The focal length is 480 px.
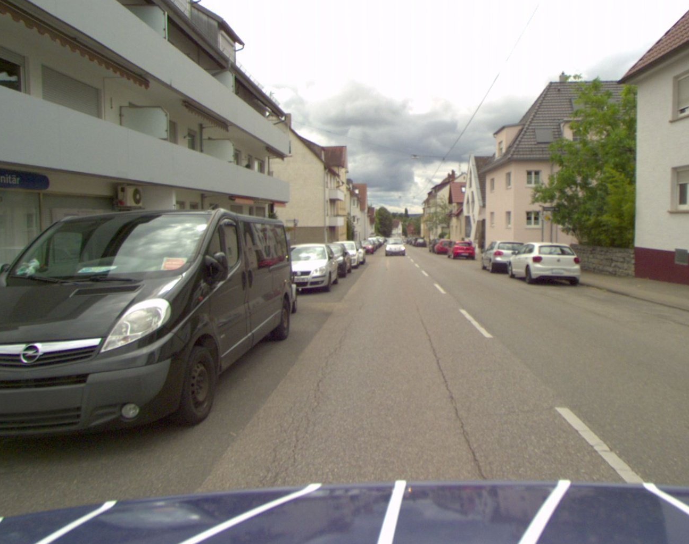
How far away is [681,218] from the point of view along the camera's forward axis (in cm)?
1377

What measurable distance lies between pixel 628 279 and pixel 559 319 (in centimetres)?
1016

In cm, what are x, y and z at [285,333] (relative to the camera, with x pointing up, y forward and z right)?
(-97, 803, -89)

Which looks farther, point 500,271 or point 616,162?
point 500,271

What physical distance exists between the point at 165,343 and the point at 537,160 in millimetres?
32864

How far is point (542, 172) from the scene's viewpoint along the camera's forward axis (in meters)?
32.4

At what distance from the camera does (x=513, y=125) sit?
116 ft

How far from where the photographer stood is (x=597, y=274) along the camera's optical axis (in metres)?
20.1

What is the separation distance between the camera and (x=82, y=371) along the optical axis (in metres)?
3.69

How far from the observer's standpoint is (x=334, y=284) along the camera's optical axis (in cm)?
1697

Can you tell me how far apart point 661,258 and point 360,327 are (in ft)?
38.9

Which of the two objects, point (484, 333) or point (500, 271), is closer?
point (484, 333)

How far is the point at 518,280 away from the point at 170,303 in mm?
16340

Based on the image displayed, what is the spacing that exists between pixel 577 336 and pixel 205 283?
6189mm

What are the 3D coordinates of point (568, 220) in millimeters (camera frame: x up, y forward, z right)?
(2365, 21358, 10493)

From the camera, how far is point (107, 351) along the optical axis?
151 inches

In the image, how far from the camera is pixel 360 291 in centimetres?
1554

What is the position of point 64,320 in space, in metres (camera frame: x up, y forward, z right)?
(-0.35, 4.03, -2.10)

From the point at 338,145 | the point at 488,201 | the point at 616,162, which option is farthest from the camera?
the point at 338,145

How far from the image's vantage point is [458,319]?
958 centimetres

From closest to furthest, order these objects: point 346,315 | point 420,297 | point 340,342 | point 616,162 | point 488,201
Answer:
1. point 340,342
2. point 346,315
3. point 420,297
4. point 616,162
5. point 488,201

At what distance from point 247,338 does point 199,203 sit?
14.4m

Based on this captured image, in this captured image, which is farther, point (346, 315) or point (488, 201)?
point (488, 201)
